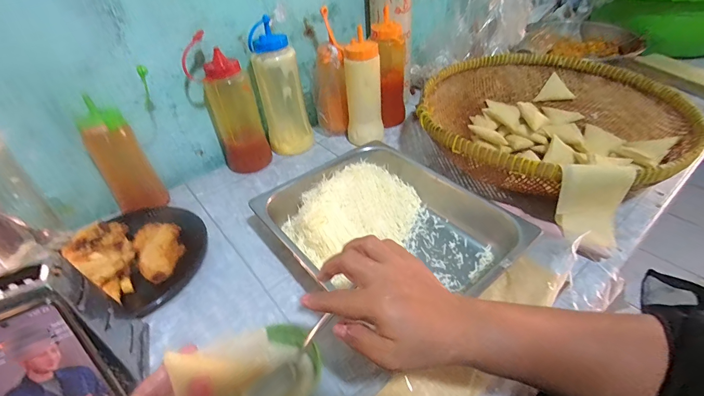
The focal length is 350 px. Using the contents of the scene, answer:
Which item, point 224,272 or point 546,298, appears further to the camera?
point 224,272

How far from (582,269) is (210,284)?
1.634ft

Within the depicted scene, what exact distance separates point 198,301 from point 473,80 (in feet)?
2.294

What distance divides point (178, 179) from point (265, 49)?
0.966 feet

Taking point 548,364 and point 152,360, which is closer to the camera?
point 548,364

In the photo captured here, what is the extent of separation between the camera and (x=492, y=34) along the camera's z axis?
0.788 meters

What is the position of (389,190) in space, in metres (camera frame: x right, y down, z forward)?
(0.062, -0.011, 0.569)

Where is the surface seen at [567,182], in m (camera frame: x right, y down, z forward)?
(0.279, -0.020, 0.451)

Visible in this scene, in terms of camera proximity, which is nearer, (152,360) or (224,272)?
(152,360)

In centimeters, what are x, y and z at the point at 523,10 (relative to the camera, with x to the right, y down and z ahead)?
(36.8, -40.1, 74.5)

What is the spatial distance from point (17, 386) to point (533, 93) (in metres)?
0.938

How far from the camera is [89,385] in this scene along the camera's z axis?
319mm

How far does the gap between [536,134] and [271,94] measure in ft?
1.657

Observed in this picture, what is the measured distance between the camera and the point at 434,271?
48.1 cm

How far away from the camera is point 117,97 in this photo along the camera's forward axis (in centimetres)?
54.5

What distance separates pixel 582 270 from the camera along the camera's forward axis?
454mm

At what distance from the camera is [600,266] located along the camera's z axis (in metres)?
0.455

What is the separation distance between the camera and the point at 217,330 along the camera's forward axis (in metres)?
0.425

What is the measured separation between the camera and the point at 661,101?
2.070 ft

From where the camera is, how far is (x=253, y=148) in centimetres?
67.8

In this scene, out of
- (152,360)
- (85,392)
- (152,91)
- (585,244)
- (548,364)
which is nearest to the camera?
(548,364)

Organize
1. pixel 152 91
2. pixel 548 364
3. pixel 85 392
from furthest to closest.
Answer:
pixel 152 91 > pixel 85 392 > pixel 548 364

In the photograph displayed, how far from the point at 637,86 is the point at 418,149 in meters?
0.437
